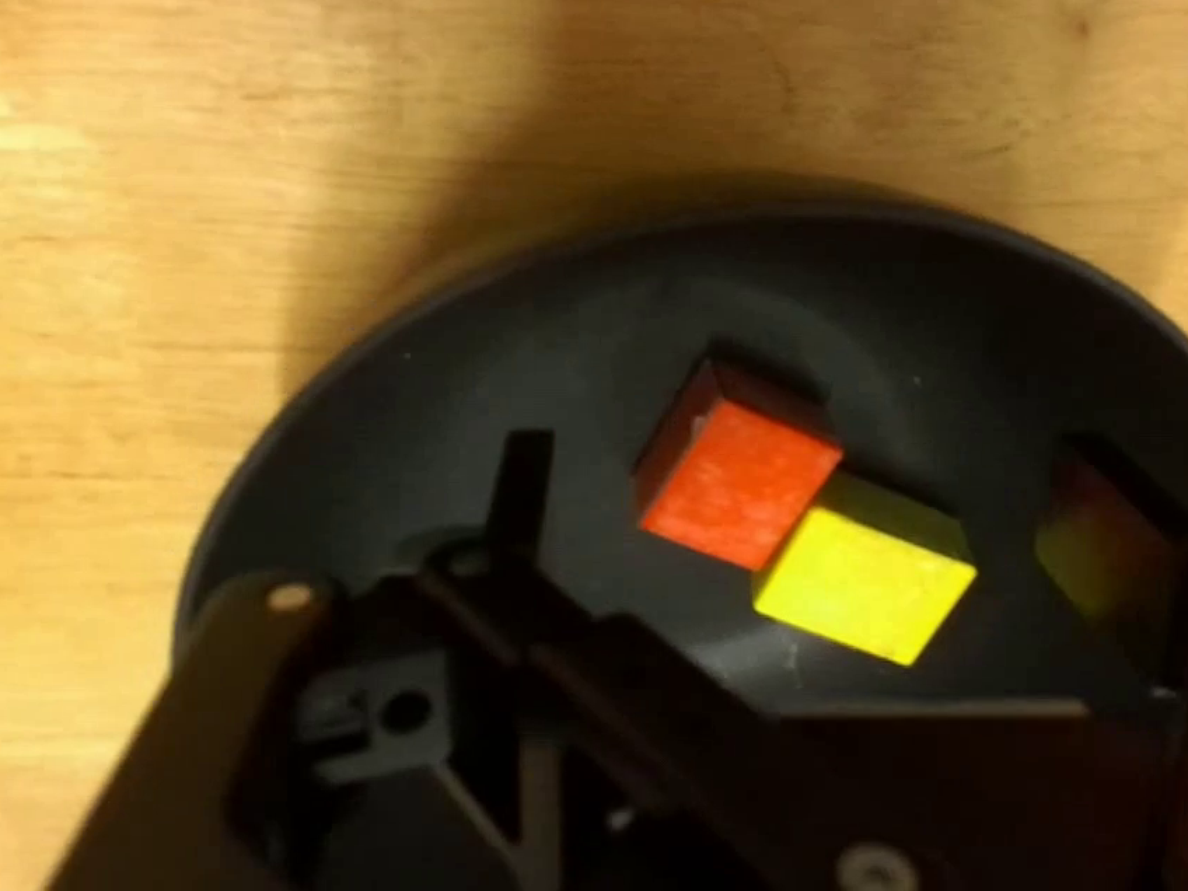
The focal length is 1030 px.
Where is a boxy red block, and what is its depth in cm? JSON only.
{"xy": [744, 451], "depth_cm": 18.8}
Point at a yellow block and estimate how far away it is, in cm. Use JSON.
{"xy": [863, 584], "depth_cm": 20.4}
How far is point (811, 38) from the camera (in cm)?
17.5
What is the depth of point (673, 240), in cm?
18.3
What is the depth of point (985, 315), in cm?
17.9
